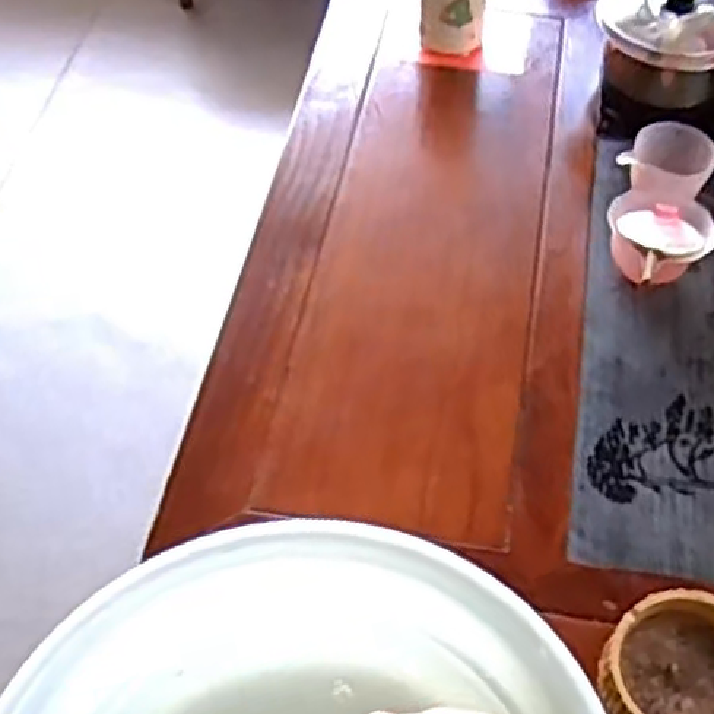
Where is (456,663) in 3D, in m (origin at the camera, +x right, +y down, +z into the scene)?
(0.065, 0.200, 0.653)

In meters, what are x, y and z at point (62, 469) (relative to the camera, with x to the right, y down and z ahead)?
(-0.482, 0.185, 1.682)

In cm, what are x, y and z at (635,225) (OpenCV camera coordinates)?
(26.2, -12.4, 94.8)

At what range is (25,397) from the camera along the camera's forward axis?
1.773m

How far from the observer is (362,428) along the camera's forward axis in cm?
89.2

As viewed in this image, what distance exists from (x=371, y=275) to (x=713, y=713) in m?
0.501

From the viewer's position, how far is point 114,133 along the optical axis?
2.183 m

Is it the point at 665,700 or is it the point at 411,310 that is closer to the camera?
the point at 665,700

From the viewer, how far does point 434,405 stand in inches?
35.65

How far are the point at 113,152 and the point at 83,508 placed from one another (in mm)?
835

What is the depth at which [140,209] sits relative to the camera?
200.4 cm

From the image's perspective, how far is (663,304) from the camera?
0.976 metres

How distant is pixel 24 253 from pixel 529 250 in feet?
4.111

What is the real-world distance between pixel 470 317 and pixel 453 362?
56mm

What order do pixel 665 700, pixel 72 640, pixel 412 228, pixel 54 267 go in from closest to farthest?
pixel 72 640, pixel 665 700, pixel 412 228, pixel 54 267

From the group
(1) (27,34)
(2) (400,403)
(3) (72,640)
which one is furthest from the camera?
(1) (27,34)

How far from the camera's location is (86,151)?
215.9 centimetres

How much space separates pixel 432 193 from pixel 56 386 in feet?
3.160

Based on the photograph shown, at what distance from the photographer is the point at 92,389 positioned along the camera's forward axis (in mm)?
1774

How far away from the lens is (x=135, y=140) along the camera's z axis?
7.077ft

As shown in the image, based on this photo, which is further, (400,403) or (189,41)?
(189,41)

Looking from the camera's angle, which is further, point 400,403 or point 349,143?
point 349,143

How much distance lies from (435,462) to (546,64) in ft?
1.832
